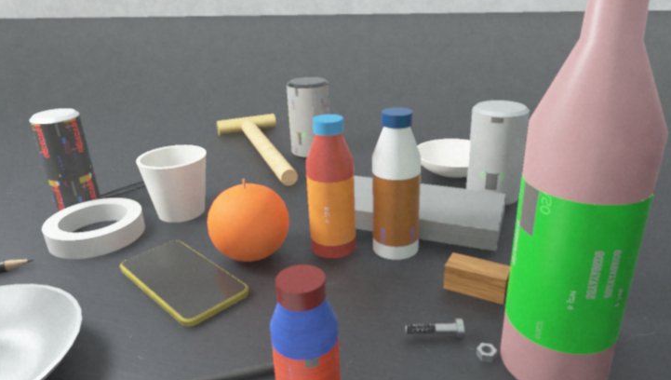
> How far is the can at (497, 147) from me, looking through this camera?
roughly 57.6cm
> For the nut at (489, 354) and the bottle at (305, 342), how much farther from the camera is the first?
roughly 8.1cm
> How far into the scene is the bowl at (446, 156), counting from the camera?
roughly 76.0cm
